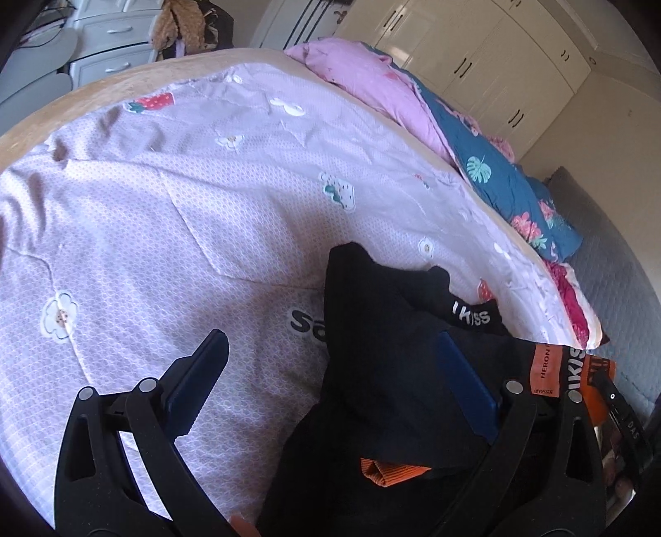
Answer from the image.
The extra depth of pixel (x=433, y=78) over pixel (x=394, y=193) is 144.1cm.
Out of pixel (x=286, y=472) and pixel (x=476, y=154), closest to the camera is pixel (x=286, y=472).
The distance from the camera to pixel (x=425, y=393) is 14.8cm.
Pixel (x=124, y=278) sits 12.7cm from the camera.
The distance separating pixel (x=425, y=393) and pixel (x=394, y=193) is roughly 30.7cm.
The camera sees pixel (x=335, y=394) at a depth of 15.0cm.
